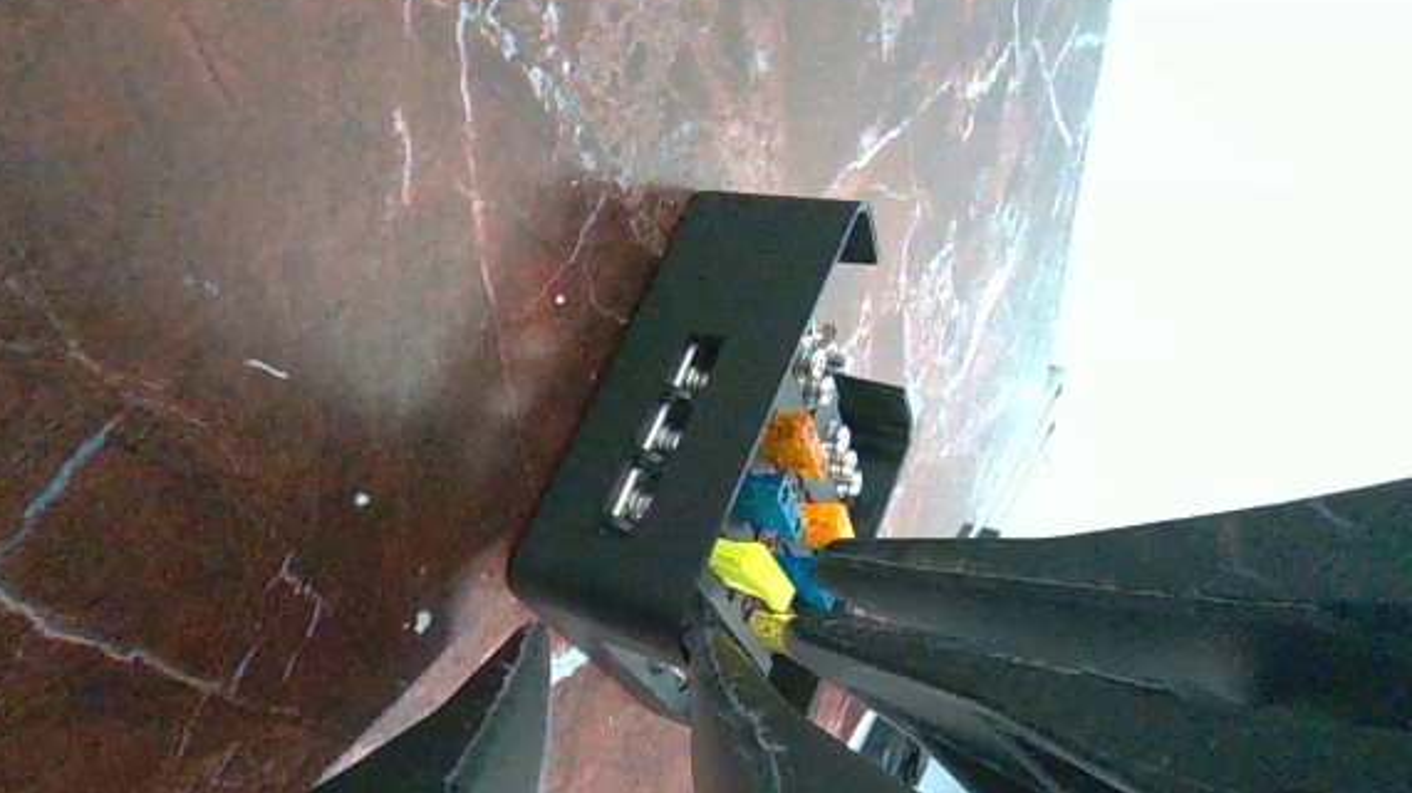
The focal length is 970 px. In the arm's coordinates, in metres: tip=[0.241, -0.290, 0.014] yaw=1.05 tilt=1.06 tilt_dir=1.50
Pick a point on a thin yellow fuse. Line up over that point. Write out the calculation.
Thin yellow fuse: pixel (744, 566)
Going straight down, the gripper lands at: (581, 637)
Gap right in the image: about 0.026 m
Gap up in the image: about 0.005 m
Image right, in the arm's axes = (cos(yaw), sin(yaw)) = (cos(1.05), sin(1.05)) = (0.498, 0.867)
Image up, in the arm's axes = (-sin(yaw), cos(yaw)) = (-0.867, 0.498)
Move = gap right * image right + gap up * image up = 0.026 * (0.498, 0.867) + 0.005 * (-0.867, 0.498) = (0.009, 0.025) m
Target = tip + move = (0.241, -0.290) + (0.009, 0.025) = (0.250, -0.265) m
Length of the move = sqrt(0.009^2 + 0.025^2) = 0.027 m
Lined up before moving (within 0.02 m)? 0.027 >= 0.02, so no
